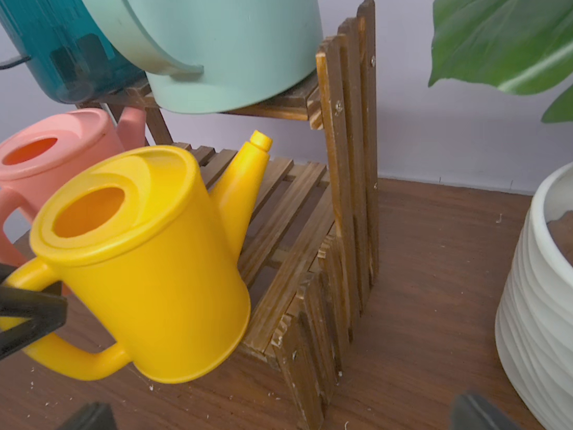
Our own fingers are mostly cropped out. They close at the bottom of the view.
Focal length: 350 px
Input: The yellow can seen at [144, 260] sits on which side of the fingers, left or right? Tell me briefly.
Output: Should be left.
